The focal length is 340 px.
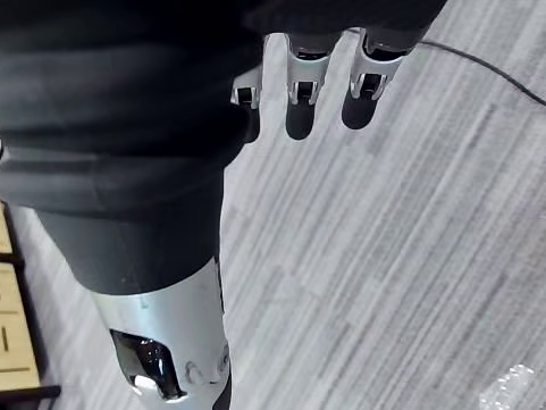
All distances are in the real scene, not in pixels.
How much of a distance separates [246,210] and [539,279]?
606 millimetres

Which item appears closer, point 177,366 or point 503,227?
point 177,366

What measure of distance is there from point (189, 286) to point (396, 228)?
655 millimetres

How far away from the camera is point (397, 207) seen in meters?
0.685

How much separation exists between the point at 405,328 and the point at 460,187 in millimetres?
268

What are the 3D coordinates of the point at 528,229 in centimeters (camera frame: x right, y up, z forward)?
(39.7, -3.9, 56.5)

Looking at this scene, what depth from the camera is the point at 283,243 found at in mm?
818

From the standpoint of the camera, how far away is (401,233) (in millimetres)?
671

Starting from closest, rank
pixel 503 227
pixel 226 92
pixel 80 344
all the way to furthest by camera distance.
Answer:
pixel 226 92 → pixel 503 227 → pixel 80 344

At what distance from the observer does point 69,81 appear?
0.045 metres

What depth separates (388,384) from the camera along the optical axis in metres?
0.622

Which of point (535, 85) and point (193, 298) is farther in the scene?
point (535, 85)

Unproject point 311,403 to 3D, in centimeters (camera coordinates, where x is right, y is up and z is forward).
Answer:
(7.7, -40.1, 68.9)

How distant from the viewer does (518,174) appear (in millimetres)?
590

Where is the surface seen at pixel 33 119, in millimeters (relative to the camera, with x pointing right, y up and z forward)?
(-36, 13, 49)

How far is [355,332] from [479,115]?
0.456m

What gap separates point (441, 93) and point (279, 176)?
0.382 metres

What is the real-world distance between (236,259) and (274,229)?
13.5 centimetres

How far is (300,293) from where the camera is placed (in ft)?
2.492

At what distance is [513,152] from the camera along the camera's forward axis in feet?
1.967

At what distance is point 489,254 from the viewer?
0.585 metres

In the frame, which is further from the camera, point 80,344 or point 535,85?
point 80,344

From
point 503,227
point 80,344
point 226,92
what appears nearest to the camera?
point 226,92
